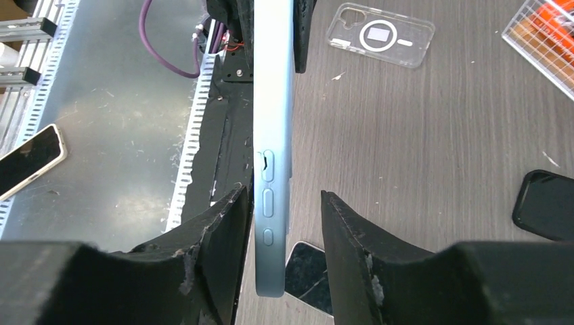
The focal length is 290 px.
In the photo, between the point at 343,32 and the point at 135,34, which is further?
the point at 135,34

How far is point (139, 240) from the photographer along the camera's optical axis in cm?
46.2

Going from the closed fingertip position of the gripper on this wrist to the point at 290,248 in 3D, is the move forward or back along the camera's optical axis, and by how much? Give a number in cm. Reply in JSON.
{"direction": "forward", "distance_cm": 25.6}

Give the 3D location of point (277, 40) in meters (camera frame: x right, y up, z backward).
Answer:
(-0.004, 0.040, -0.095)

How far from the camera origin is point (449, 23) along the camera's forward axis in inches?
16.96

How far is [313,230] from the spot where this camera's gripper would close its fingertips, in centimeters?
27.0

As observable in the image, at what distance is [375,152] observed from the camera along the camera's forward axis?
0.411 metres

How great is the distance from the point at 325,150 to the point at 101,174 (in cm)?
39.2

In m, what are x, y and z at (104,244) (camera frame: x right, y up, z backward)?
(-0.301, -0.133, -0.474)

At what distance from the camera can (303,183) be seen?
42.5cm

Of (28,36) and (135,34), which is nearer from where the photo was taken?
(135,34)

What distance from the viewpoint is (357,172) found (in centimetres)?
41.0

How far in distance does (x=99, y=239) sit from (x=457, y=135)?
57.0 cm

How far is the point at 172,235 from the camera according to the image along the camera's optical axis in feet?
0.283

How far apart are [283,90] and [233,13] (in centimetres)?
36.8

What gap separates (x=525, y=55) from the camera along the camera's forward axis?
392 mm

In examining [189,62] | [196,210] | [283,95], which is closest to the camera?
[283,95]

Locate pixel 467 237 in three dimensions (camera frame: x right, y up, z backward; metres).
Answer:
(0.222, -0.092, -0.360)

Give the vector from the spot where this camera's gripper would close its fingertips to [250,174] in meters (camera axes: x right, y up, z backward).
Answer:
(-0.054, 0.000, -0.295)

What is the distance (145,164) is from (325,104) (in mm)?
315

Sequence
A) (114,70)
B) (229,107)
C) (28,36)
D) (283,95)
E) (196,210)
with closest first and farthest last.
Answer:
(283,95) < (196,210) < (229,107) < (114,70) < (28,36)

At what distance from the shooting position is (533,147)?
0.366m

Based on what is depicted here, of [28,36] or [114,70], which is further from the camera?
[28,36]

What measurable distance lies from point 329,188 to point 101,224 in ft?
1.258

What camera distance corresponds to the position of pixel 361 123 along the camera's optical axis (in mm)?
426

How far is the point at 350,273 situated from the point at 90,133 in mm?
608

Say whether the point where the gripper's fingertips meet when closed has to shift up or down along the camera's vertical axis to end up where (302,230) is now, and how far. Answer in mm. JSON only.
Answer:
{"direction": "down", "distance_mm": 77}
